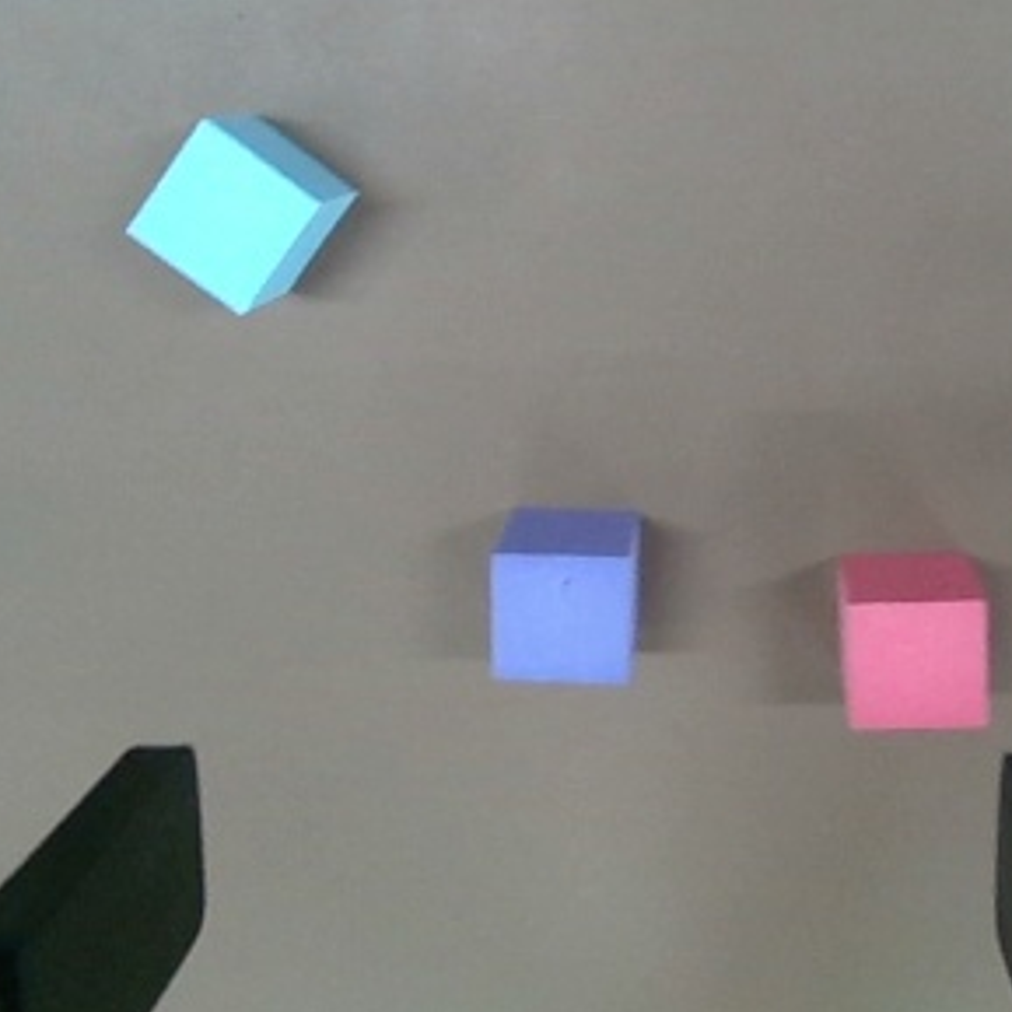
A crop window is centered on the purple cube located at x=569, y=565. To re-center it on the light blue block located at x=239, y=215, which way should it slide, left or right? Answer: Left.
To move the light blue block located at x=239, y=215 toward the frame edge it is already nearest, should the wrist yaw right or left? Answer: Right.
